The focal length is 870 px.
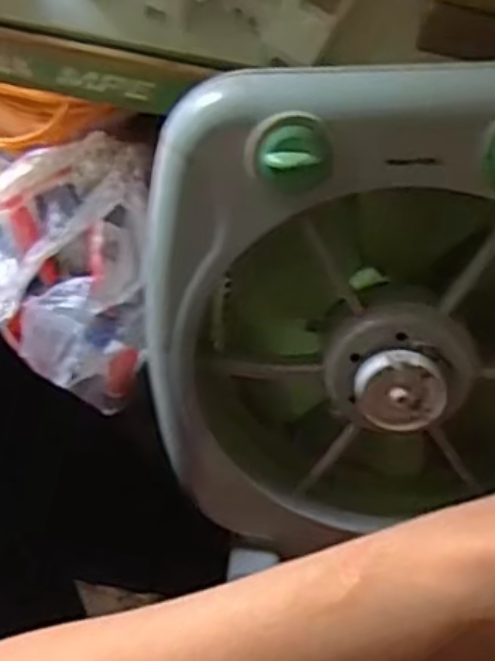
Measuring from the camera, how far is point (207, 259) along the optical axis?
579mm

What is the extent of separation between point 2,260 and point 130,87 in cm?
17.7

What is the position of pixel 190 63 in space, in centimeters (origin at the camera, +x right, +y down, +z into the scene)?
(-4.3, -19.8, 64.2)

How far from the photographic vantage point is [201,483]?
0.68 metres

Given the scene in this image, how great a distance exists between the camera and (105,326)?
27.79 inches

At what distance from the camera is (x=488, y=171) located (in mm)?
530

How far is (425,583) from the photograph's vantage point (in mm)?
220

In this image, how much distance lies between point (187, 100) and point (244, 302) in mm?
197

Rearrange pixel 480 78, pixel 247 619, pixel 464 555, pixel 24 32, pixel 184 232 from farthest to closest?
pixel 24 32 → pixel 184 232 → pixel 480 78 → pixel 247 619 → pixel 464 555

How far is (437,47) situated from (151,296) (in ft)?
0.89

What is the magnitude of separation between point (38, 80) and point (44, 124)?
0.14 m

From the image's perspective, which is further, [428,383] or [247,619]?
[428,383]

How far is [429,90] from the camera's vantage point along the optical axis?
0.52 meters

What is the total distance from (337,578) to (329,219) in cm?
41.8

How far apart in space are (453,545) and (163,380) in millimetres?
436

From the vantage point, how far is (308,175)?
541 millimetres

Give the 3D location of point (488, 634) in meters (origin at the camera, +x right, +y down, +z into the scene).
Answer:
(0.059, 0.075, 0.216)

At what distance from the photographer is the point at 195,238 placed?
22.59 inches

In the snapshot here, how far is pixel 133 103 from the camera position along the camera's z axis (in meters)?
0.66

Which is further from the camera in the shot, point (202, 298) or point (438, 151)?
point (202, 298)

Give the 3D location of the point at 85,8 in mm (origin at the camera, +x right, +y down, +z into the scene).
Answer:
(-122, -242, 645)

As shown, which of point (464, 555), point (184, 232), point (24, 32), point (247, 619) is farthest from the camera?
point (24, 32)

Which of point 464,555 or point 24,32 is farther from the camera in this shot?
point 24,32
